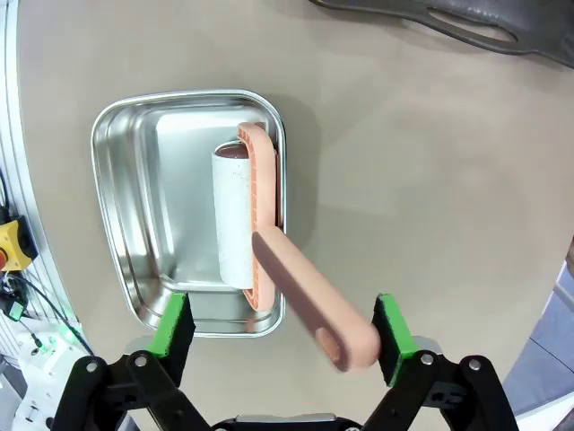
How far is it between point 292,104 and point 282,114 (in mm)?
10

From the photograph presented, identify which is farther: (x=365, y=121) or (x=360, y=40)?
(x=365, y=121)

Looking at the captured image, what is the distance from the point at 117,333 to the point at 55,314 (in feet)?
1.034

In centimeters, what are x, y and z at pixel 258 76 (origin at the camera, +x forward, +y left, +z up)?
(22.0, 2.2, 10.4)

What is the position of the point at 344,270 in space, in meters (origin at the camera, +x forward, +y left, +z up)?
(0.289, -0.051, -0.046)

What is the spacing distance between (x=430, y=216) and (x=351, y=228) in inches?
2.85

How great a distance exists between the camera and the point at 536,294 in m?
0.315

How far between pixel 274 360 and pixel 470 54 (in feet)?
1.161

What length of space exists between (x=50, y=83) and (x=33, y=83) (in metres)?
0.023

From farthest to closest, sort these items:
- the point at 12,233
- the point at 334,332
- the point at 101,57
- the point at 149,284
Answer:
the point at 12,233, the point at 149,284, the point at 101,57, the point at 334,332

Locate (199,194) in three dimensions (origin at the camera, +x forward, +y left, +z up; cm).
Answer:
(25.5, 7.2, 2.1)

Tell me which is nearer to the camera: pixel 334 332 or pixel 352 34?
pixel 334 332

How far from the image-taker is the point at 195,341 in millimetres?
323

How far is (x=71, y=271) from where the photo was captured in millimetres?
286

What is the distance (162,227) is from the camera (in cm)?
26.6

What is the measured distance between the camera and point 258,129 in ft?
0.619

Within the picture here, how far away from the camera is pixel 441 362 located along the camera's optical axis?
0.299 ft

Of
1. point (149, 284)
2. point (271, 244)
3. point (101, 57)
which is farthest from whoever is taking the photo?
point (149, 284)

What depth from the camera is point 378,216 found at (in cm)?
26.7

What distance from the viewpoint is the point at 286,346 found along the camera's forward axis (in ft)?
1.071

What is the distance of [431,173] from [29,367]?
2.445ft

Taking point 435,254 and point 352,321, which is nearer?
point 352,321

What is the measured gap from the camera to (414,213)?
0.266m
